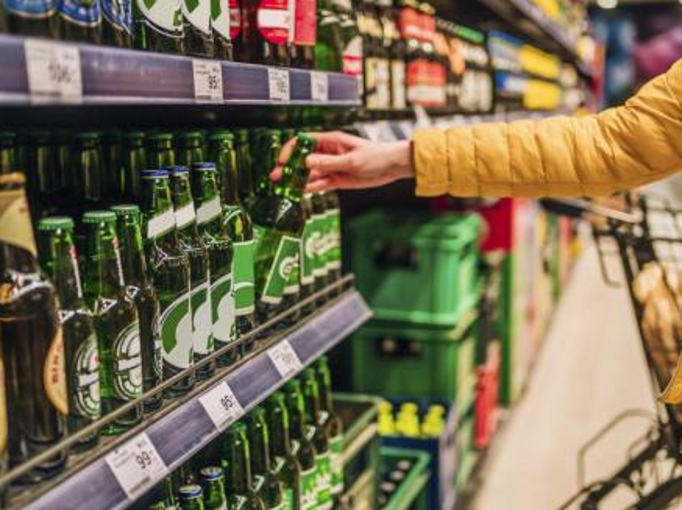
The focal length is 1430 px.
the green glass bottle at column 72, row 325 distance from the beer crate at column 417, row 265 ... 5 ft.
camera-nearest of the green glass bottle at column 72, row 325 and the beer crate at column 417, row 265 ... The green glass bottle.
